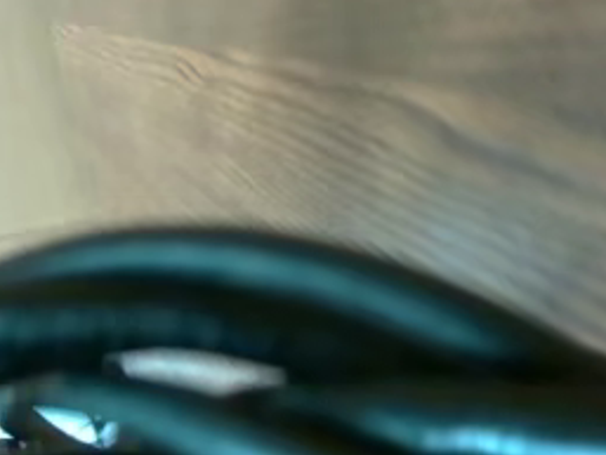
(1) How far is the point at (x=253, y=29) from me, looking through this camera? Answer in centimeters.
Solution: 28.7 centimetres.
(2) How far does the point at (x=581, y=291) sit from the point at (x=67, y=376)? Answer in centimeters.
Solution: 12.1 centimetres.
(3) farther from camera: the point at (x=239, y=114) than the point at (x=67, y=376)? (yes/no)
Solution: Yes.
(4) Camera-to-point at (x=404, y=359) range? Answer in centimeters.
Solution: 7.0 centimetres.
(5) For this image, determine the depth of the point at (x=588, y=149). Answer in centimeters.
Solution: 15.2 centimetres.
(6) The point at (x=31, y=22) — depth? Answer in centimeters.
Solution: 80.4 centimetres.
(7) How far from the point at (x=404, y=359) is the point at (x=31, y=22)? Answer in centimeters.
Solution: 82.8 centimetres.
